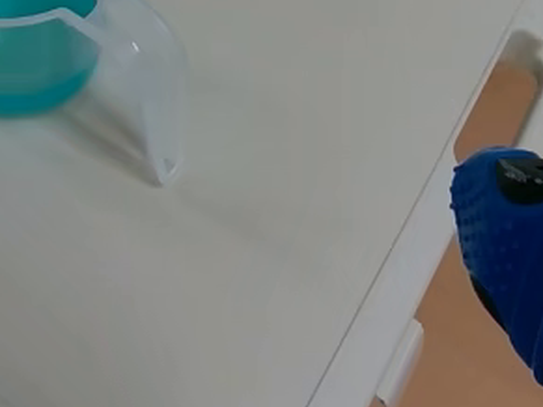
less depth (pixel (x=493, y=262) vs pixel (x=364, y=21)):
pixel (x=493, y=262)
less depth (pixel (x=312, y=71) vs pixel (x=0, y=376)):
pixel (x=0, y=376)
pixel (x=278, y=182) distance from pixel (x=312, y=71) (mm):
68
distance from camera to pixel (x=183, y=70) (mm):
349
